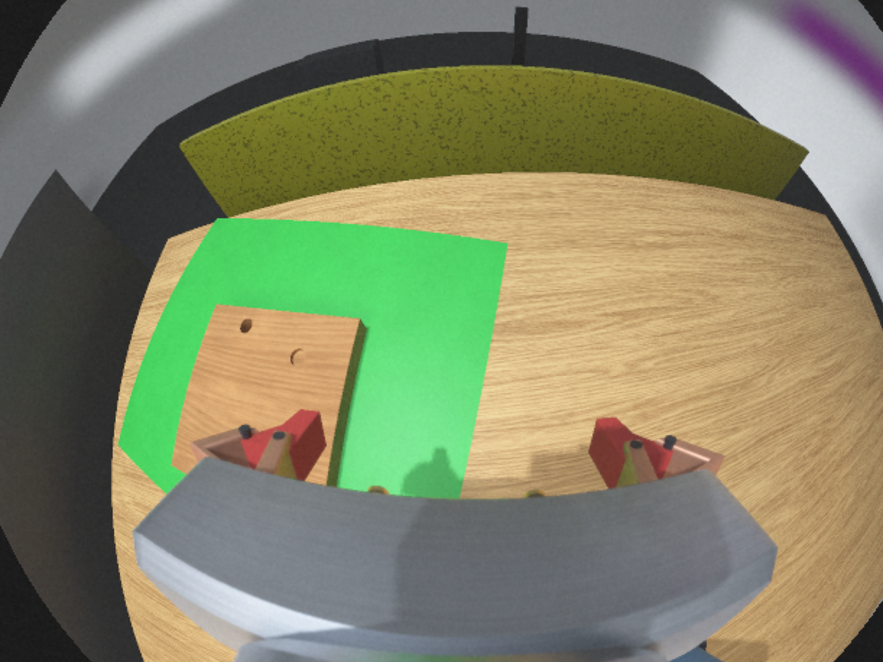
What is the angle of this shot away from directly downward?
25 degrees.

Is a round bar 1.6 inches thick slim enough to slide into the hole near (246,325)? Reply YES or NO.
NO.

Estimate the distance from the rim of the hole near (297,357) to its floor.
0.2 inches.

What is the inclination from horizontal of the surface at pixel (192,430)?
0 degrees.

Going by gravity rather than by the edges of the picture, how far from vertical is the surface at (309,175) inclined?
0 degrees.

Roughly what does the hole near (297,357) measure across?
0.7 inches.

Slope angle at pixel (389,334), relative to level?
0 degrees.

